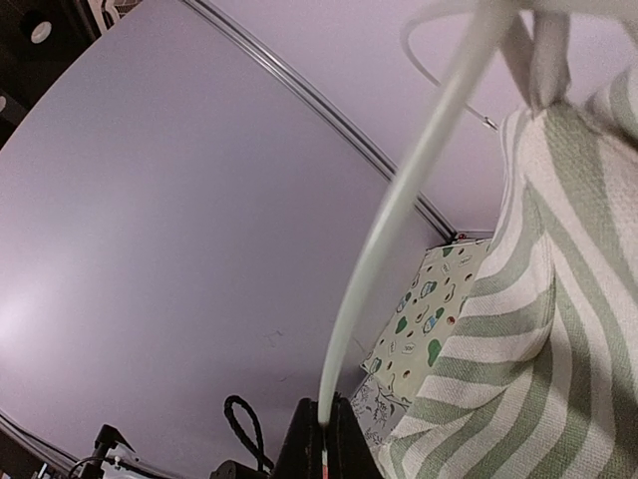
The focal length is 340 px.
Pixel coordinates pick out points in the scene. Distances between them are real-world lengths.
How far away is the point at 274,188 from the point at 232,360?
370mm

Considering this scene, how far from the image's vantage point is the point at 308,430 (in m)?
0.073

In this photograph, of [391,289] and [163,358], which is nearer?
[163,358]

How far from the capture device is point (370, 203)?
0.773 metres

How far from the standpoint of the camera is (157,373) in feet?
1.972

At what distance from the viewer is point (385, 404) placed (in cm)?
59.7

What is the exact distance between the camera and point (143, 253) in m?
0.599

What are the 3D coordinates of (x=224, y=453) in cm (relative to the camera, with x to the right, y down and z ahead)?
(-21.7, 48.9, 64.3)

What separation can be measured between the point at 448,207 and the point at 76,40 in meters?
1.965

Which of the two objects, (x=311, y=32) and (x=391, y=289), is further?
(x=391, y=289)

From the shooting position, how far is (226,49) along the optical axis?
0.652 m

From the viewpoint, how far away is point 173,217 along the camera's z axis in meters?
0.621

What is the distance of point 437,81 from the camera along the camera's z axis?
466 millimetres

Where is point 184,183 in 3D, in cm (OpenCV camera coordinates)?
(-26.7, -10.7, 62.9)

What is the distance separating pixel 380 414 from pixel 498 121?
55.6 cm

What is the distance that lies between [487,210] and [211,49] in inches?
27.11

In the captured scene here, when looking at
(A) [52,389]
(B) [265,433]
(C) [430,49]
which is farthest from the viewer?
(B) [265,433]
